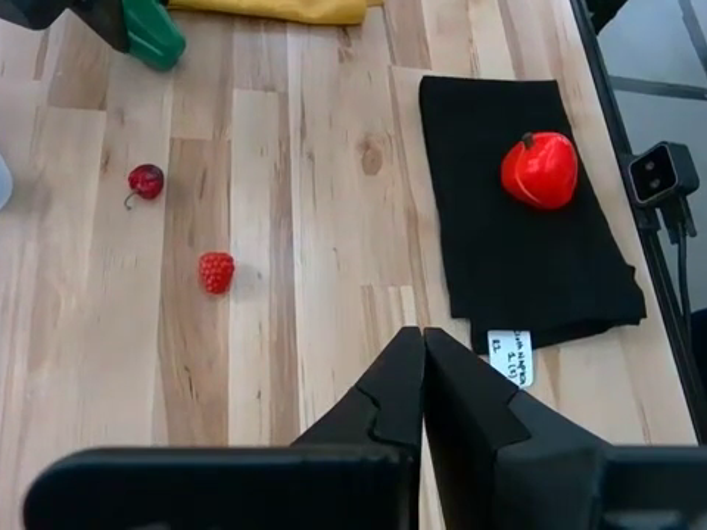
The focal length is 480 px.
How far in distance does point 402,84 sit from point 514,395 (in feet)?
1.32

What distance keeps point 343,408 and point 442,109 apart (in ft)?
1.27

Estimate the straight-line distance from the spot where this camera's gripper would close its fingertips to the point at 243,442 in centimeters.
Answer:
22.7

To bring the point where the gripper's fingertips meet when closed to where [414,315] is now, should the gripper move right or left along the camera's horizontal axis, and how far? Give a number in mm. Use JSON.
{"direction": "right", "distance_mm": 28}

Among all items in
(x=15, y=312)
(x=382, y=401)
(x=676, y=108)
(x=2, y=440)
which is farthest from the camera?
(x=676, y=108)

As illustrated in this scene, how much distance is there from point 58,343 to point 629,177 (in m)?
0.48

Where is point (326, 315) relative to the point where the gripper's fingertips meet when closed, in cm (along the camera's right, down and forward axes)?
(-3.6, 1.6, 23.0)

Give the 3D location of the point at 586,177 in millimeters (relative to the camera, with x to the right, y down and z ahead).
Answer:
(203, -76, 402)

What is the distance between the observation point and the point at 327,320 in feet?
1.11

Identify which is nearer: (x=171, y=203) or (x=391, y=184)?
(x=171, y=203)

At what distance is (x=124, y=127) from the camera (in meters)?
0.36

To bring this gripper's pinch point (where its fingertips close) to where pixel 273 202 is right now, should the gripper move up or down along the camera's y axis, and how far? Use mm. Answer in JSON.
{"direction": "up", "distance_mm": 67}

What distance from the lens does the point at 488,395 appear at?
0.07 m

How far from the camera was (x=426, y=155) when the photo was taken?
405 mm

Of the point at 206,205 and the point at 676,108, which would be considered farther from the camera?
the point at 676,108

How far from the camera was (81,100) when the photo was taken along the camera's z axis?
360 millimetres

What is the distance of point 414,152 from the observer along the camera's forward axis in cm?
40.4

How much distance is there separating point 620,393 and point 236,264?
310 millimetres

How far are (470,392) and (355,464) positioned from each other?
1.66 inches

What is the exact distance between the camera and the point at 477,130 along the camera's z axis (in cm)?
41.2

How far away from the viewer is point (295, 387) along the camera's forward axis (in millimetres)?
317

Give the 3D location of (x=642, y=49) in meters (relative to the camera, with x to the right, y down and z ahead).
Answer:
(1.228, -0.917, 1.937)

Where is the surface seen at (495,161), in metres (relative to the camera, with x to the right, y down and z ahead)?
(0.122, -0.089, 0.404)

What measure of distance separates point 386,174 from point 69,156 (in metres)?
0.23

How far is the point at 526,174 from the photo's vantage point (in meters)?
0.37

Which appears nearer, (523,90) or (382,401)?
(382,401)

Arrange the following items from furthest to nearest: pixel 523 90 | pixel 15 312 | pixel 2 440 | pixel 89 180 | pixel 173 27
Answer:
pixel 523 90
pixel 173 27
pixel 89 180
pixel 15 312
pixel 2 440
